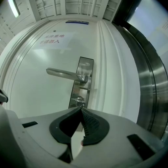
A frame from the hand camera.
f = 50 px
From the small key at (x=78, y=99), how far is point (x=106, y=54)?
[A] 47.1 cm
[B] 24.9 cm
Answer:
B
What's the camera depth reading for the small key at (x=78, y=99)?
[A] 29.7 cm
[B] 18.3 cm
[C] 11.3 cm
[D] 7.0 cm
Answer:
B
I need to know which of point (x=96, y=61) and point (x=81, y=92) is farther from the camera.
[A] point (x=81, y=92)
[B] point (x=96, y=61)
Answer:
B
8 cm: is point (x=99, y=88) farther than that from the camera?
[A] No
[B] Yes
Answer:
B
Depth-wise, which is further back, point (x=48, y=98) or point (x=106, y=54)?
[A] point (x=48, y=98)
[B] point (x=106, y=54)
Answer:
B
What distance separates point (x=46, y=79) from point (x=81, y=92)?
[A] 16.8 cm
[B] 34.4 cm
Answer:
A
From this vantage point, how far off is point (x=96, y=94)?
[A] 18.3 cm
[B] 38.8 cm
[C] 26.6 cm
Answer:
A
